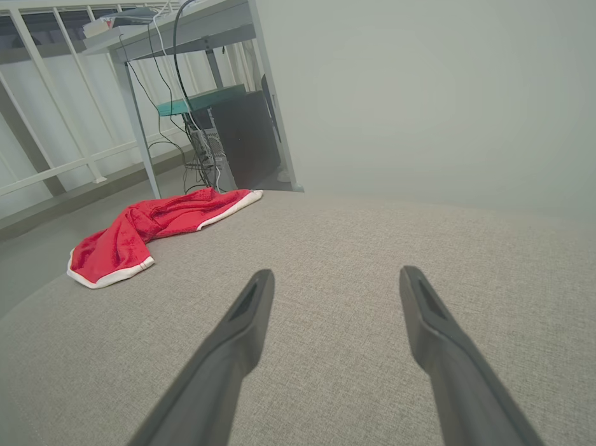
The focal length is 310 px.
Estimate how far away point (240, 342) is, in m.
0.08
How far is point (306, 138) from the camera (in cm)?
90.0
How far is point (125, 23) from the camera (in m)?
1.02
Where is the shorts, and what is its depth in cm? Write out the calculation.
Pixel: (149, 234)
Edge pixels: (72, 277), (215, 190)
Size in pixels = √((215 − 72)² + (277 − 190)²) = 167 px
Actual size ≈ 25.5 cm
Depth = focal length × actual size / size in pixels = 310 × 25.5 / 167 = 47.3 cm
